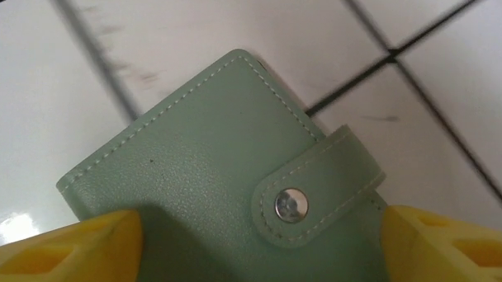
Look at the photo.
Query: Could you tell me how far to the left or right the flat sage-green leather card holder seen at [208, 177] is from the fingers?
Result: Left: 0.6 inches.
Query: Along the direction of approach, how far does the flat sage-green leather card holder seen at [208, 177] lie ahead of the tips?
Result: 0.6 inches.
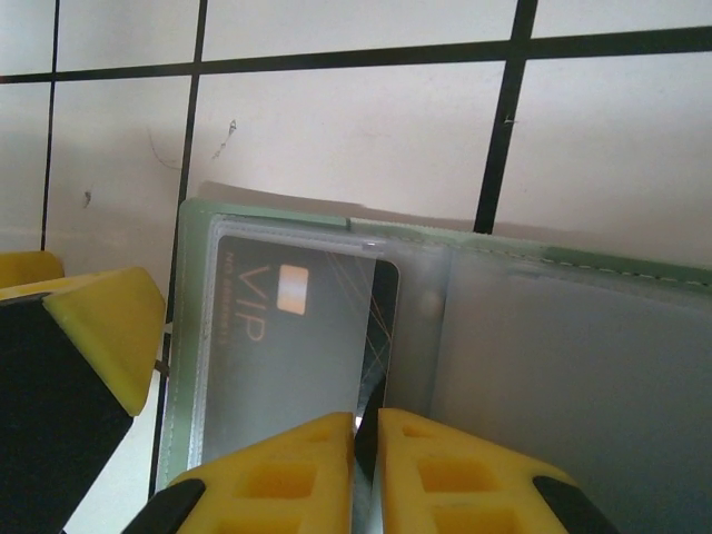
Query: Could you tell me how far to the left or right the card holder seen at [579, 334] is from the fingers?
Result: Right: 1.5 inches.
Query: Along the direction of approach, how far does the dark credit card seen at [295, 345] lie ahead of the tips?
Result: 1.0 inches.
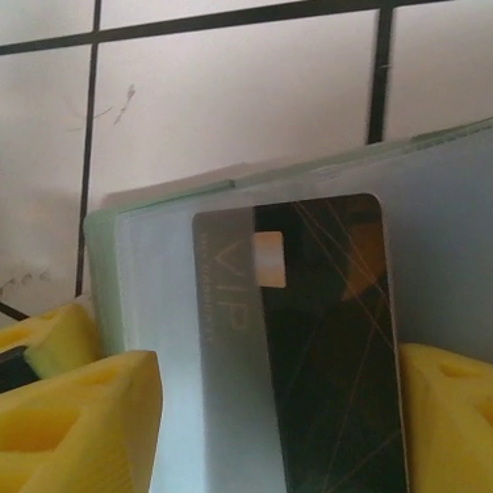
Query: Could you tell me how far to the left or right the dark glossy credit card seen at [303, 337] is from the fingers?
Result: Right: 0.2 inches.
Query: Along the direction of approach, how far does the opened sage-green card holder seen at [105, 258] lie ahead of the tips?
Result: 2.3 inches.
